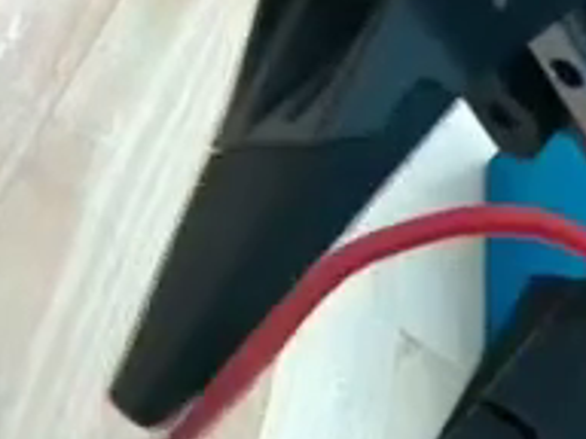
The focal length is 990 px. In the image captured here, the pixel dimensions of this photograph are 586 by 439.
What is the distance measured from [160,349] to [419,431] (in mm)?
233

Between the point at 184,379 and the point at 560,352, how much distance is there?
52 mm

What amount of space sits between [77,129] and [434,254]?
15.3 cm

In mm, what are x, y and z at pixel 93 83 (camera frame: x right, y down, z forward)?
(-58, -42, 317)

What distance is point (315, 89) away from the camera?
126 mm

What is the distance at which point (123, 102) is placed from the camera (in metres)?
0.32

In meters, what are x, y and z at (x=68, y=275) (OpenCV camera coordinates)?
(-0.056, 0.014, 0.279)

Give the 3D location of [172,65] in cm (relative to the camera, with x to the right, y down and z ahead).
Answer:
(-3.8, -5.2, 34.4)

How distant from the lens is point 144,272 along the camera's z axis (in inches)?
11.66

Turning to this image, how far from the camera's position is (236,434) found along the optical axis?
11.43 inches

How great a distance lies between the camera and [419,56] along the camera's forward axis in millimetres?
126

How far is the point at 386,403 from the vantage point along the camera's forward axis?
0.34 m

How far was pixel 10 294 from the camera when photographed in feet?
0.87

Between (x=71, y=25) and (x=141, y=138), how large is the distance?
4.1 cm

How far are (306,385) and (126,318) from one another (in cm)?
6.3

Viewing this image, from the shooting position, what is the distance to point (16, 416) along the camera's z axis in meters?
0.25

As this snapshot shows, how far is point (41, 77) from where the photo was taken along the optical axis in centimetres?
30.5
